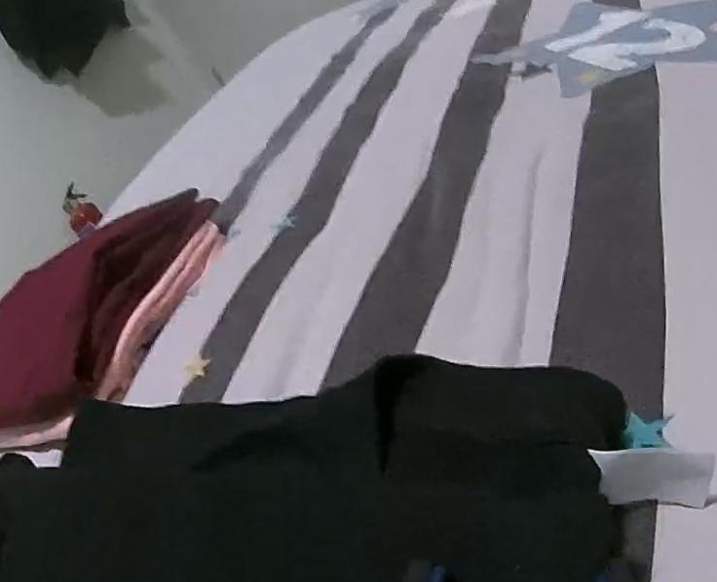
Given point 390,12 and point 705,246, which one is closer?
point 705,246

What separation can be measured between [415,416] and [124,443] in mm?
143

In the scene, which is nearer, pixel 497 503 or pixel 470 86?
pixel 497 503

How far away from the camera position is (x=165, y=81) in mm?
2267

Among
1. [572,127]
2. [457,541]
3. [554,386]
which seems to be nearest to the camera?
[457,541]

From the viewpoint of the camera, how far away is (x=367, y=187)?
14.37 inches

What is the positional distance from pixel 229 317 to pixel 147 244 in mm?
106

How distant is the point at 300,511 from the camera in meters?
0.16

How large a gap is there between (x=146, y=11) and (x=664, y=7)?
2.30m

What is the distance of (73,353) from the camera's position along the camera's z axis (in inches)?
12.91

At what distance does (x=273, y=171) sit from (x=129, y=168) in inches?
73.72

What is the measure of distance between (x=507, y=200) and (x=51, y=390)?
277 millimetres

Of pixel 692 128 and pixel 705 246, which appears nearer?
pixel 705 246

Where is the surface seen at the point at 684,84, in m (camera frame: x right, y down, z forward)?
(0.173, -0.127, 0.295)

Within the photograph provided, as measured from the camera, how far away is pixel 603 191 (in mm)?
253

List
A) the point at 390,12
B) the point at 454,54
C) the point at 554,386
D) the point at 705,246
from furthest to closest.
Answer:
the point at 390,12 → the point at 454,54 → the point at 705,246 → the point at 554,386

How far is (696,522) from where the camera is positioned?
0.423 ft

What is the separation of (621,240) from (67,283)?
34.5 centimetres

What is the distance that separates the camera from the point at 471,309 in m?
0.24

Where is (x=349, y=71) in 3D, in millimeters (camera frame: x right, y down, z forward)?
(-20, -227, 598)

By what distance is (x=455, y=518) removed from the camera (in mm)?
144

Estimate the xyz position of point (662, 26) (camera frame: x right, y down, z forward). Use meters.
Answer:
(0.201, -0.204, 0.370)

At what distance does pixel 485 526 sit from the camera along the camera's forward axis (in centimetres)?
13.9
